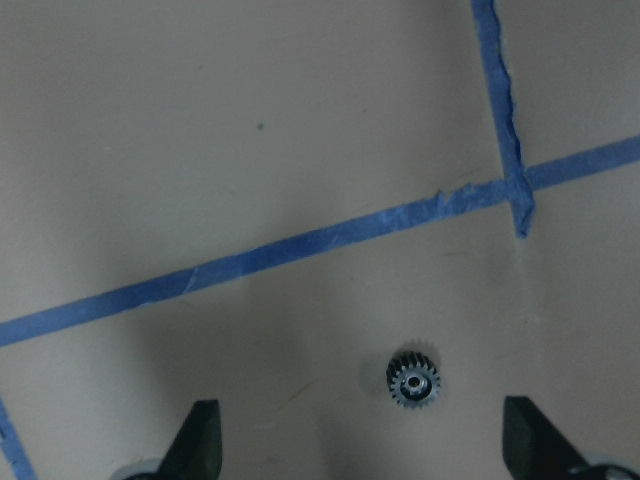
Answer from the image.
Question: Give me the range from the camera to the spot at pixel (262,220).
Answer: 18.9 centimetres

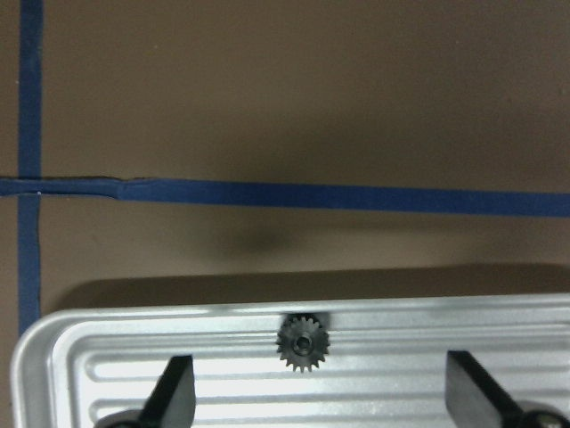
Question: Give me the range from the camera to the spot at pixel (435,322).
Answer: 17.2 centimetres

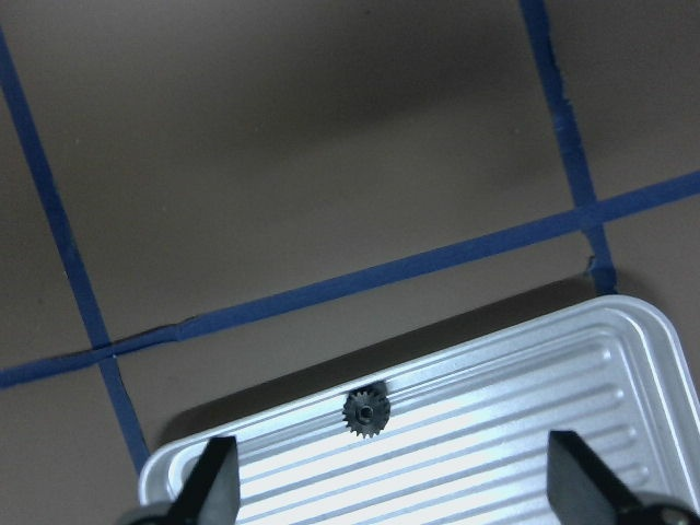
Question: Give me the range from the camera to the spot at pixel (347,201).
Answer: 23.5 centimetres

